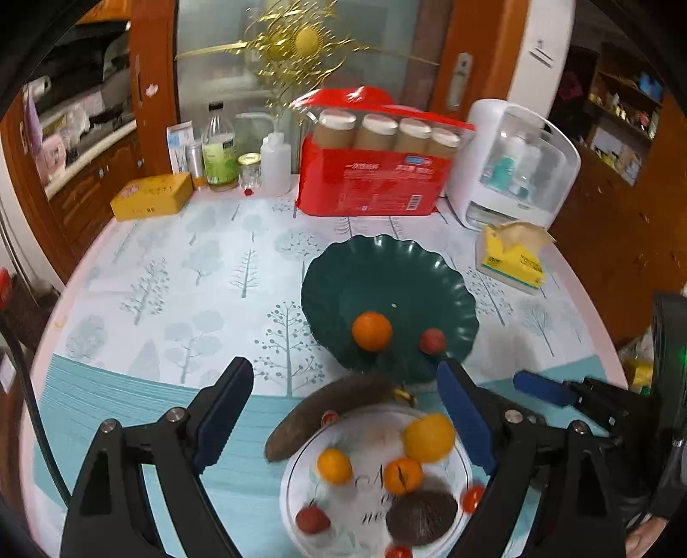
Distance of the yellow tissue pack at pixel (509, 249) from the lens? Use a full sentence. From where the picture was taken, the yellow tissue pack at pixel (509, 249) is about 39.4 cm away.
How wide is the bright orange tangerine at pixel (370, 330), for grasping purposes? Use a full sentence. A gripper closing on the bright orange tangerine at pixel (370, 330) needs an opening of about 4.6 cm.
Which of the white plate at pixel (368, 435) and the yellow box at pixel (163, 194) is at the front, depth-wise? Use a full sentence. Looking at the white plate at pixel (368, 435) and the yellow box at pixel (163, 194), what sits nearer the lens is the white plate.
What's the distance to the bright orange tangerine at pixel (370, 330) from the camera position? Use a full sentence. The bright orange tangerine at pixel (370, 330) appears at a camera distance of 28.4 cm.
